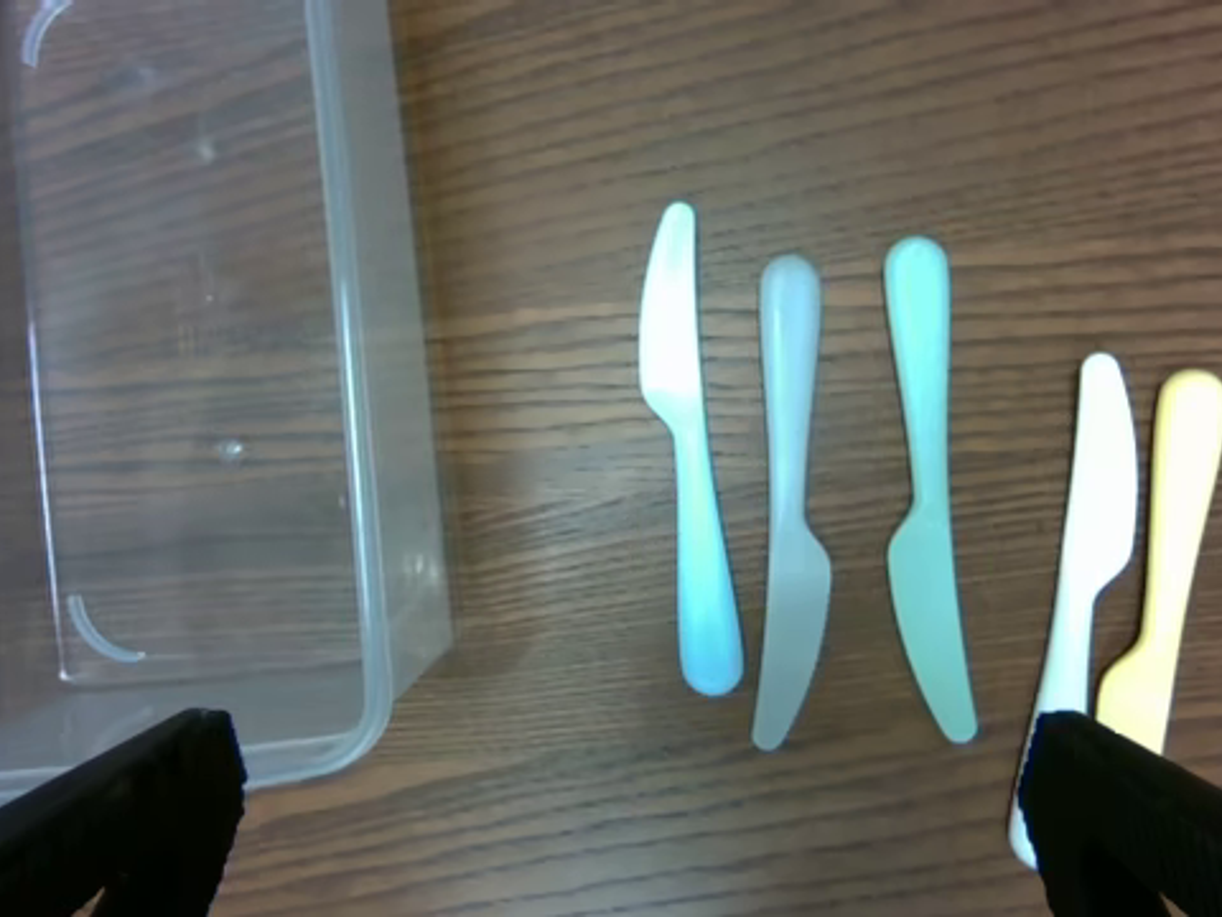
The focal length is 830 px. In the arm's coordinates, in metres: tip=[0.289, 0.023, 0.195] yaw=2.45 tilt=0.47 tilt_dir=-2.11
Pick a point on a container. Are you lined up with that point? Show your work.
Container: at (113, 212)
Where the gripper would land: (666, 572)
Gap right in the image ≈ -0.223 m
Gap up in the image ≈ 0.139 m
Image right, in the arm's axes = (cos(yaw), sin(yaw)) = (cos(2.45), sin(2.45)) = (-0.770, 0.638)
Image up, in the arm's axes = (-sin(yaw), cos(yaw)) = (-0.638, -0.770)
Move = gap right × image right + gap up × image up = -0.223 × (-0.770, 0.638) + 0.139 × (-0.638, -0.770) = (0.083, -0.249) m
Goal = tip + move = (0.289, 0.023) + (0.083, -0.249) = (0.372, -0.226) m
Length of the move = √(0.083² + (-0.249)²) = 0.262 m
Lined up (within 0.02 m)? 0.262 ≥ 0.02, so no
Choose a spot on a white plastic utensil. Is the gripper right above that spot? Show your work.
White plastic utensil: at (798, 561)
Where the gripper would land: (666, 572)
Gap right in the image ≈ 0.047 m
Gap up in the image ≈ 0.004 m
Image right, in the arm's axes = (cos(yaw), sin(yaw)) = (cos(2.45), sin(2.45)) = (-0.770, 0.638)
Image up, in the arm's axes = (-sin(yaw), cos(yaw)) = (-0.638, -0.770)
Move = gap right × image right + gap up × image up = 0.047 × (-0.770, 0.638) + 0.004 × (-0.638, -0.770) = (-0.039, 0.027) m
Goal = tip + move = (0.289, 0.023) + (-0.039, 0.027) = (0.250, 0.050) m
Length of the move = √((-0.039)² + 0.027²) = 0.047 m
Lined up (within 0.02 m)? 0.047 ≥ 0.02, so no
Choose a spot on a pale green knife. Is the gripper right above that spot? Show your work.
Pale green knife: at (917, 263)
Where the gripper would land: (666, 572)
Gap right in the image ≈ 0.089 m
Gap up in the image ≈ 0.110 m
Image right, in the arm's axes = (cos(yaw), sin(yaw)) = (cos(2.45), sin(2.45)) = (-0.770, 0.638)
Image up, in the arm's axes = (-sin(yaw), cos(yaw)) = (-0.638, -0.770)
Move = gap right × image right + gap up × image up = 0.089 × (-0.770, 0.638) + 0.110 × (-0.638, -0.770) = (-0.139, -0.028) m
Goal = tip + move = (0.289, 0.023) + (-0.139, -0.028) = (0.150, -0.005) m
Length of the move = √((-0.139)² + (-0.028)²) = 0.142 m
Lined up (within 0.02 m)? 0.142 ≥ 0.02, so no
